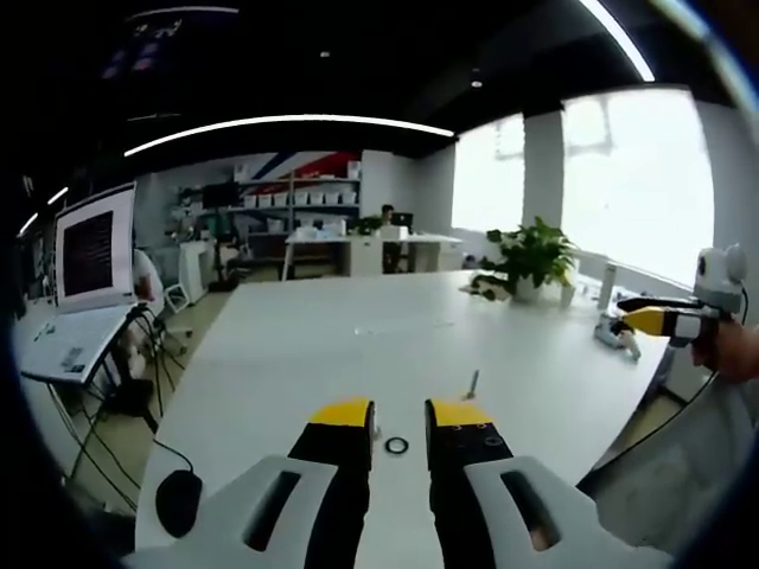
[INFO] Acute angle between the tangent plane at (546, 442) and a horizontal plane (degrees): 0°
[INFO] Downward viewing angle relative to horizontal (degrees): 16°
